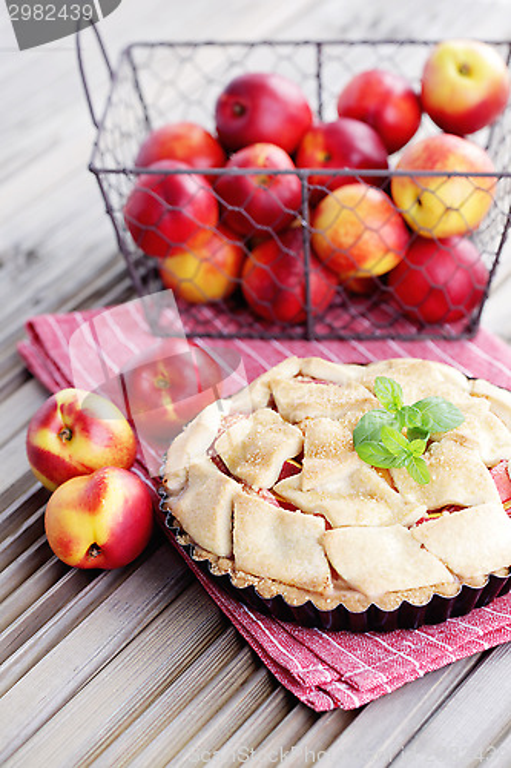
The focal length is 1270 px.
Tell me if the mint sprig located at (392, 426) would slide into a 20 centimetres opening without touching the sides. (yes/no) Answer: Yes
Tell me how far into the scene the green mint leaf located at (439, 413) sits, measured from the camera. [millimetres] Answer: About 735 millimetres from the camera.
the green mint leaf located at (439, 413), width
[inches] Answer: Close to 0.8 inches.
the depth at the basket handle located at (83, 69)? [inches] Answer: The basket handle located at (83, 69) sits about 33.1 inches away.
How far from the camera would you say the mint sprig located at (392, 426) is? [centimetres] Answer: Close to 73.2 centimetres.
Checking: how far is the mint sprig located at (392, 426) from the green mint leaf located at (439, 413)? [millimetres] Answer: Roughly 29 millimetres.
